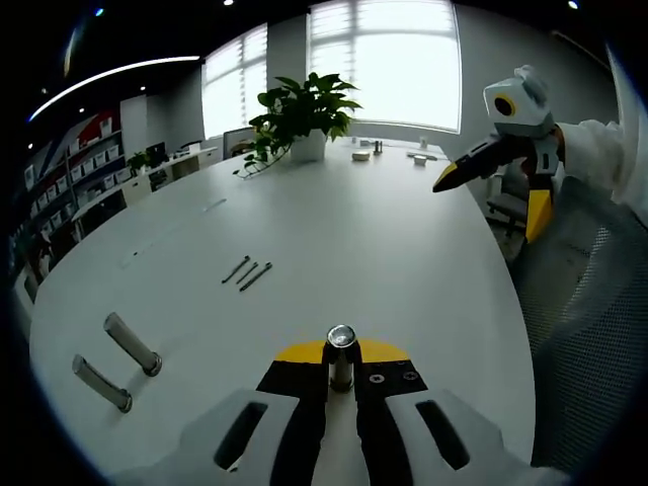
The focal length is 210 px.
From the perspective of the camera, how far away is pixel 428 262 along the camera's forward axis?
9.71 inches

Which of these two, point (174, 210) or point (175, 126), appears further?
point (175, 126)

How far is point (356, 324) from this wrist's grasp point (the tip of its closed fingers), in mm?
63

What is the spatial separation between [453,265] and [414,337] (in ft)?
0.401

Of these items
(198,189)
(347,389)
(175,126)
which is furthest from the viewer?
(175,126)

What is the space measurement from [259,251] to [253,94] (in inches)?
134.75

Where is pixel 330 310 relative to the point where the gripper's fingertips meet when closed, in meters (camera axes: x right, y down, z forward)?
(-0.010, -0.001, 0.076)

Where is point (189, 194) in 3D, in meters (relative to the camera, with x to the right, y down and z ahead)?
(-0.455, -0.162, 0.530)

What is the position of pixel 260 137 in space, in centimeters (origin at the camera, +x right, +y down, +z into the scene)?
(-27.5, -39.2, 65.4)

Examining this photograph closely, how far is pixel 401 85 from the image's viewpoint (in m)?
1.745

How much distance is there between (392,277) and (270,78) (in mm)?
3200

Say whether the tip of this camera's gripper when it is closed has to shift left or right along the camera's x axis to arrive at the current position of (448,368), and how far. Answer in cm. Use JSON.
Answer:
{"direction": "right", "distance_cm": 8.3}

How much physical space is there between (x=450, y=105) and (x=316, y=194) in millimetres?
2200

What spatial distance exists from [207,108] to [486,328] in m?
4.710

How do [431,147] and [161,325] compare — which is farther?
[431,147]

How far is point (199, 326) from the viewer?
16.7 centimetres

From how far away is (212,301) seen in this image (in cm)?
19.5

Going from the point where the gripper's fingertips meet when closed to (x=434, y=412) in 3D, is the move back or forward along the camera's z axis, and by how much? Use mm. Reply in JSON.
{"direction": "back", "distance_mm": 69}

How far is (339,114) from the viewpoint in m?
0.731

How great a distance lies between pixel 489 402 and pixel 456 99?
98.44 inches

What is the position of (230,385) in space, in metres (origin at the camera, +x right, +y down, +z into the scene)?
(-0.082, 0.104, 0.123)

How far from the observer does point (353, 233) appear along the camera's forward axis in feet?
1.006

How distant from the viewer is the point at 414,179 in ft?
1.831

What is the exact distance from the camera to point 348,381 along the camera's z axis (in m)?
0.122

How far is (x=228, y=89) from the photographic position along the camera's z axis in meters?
2.554

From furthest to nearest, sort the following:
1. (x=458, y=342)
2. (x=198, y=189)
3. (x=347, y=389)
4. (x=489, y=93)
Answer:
(x=489, y=93), (x=198, y=189), (x=458, y=342), (x=347, y=389)

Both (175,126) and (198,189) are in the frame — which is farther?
(175,126)
